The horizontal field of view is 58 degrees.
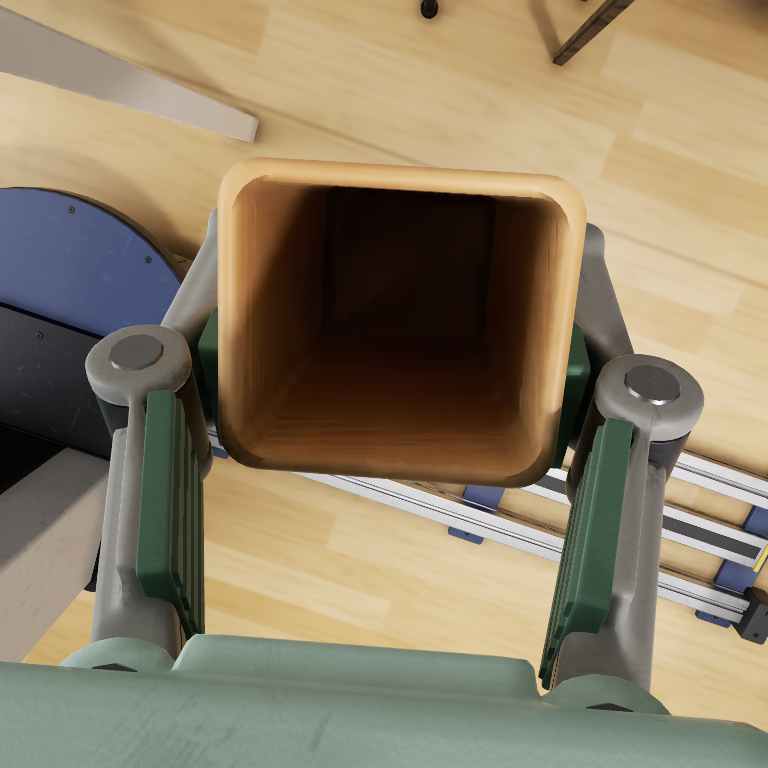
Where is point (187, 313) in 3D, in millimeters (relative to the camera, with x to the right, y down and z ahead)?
(-31, -11, 111)

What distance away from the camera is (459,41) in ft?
3.196

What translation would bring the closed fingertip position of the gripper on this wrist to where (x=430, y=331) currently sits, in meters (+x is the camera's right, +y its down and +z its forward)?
(0.009, 0.002, 0.054)

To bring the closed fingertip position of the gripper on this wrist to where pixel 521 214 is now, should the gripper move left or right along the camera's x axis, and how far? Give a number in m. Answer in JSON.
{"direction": "right", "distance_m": 0.023}

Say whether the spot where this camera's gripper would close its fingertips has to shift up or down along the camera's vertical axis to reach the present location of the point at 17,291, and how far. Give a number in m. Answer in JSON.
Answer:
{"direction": "up", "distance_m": 0.097}

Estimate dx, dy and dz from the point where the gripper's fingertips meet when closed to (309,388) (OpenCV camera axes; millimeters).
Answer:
(-18, 17, 3)

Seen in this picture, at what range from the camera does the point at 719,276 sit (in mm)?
1040

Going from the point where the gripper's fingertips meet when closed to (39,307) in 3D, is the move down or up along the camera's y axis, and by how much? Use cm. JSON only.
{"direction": "up", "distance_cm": 7.8}

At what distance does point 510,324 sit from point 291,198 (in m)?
0.049

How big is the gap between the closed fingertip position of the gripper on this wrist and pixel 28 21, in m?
0.413

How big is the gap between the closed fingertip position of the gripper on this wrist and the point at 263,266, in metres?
0.032

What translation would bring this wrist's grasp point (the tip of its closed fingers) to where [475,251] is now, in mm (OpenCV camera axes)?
(21, -18, 48)

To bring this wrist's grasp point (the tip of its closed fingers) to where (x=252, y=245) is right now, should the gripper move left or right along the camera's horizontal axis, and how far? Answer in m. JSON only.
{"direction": "left", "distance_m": 0.023}

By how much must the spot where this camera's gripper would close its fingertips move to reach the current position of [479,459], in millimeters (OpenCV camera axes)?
(11, 28, -29)

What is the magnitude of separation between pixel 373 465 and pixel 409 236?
3.74 inches

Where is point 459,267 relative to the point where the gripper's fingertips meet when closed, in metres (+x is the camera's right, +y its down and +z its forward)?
(0.017, -0.014, 0.049)

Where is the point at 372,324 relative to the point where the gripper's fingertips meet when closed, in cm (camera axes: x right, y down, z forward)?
(-0.6, 0.0, 5.5)

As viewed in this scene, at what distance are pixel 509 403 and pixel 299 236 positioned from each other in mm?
55

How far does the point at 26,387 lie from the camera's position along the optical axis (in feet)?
2.861

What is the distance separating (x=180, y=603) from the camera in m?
0.084
